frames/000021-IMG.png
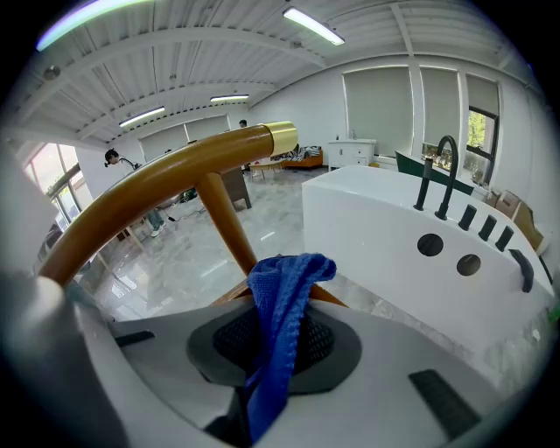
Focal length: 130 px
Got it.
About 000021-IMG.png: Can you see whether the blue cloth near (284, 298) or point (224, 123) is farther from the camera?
point (224, 123)
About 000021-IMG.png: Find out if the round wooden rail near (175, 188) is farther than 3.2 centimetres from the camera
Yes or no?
yes
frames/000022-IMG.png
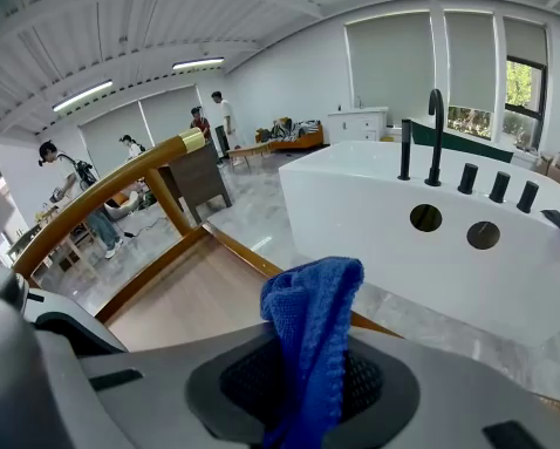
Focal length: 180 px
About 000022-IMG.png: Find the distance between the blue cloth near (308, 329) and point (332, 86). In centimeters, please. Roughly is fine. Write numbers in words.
four hundred eleven centimetres
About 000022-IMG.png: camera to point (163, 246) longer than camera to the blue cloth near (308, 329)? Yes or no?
yes
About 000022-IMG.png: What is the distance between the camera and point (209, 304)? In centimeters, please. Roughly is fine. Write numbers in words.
sixteen centimetres
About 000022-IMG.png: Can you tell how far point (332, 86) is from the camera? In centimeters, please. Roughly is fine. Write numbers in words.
two hundred ninety-four centimetres
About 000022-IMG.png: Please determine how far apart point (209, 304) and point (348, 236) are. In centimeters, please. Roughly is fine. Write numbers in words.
seventy-three centimetres
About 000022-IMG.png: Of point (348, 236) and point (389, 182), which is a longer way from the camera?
point (348, 236)
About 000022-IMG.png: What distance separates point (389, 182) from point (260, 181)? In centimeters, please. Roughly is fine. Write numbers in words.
two hundred thirty-two centimetres
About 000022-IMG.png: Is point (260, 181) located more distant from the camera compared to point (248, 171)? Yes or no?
no
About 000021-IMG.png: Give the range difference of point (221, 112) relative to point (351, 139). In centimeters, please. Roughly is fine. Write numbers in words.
one hundred twenty-four centimetres
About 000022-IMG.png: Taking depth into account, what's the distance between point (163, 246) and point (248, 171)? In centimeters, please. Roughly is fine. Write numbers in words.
two hundred ten centimetres
